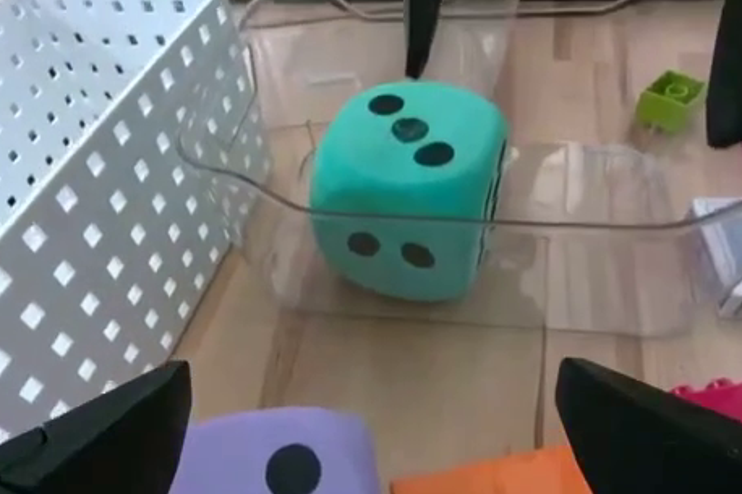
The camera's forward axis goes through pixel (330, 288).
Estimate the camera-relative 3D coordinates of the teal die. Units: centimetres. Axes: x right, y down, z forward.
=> (3.8, -6.7, 23.7)
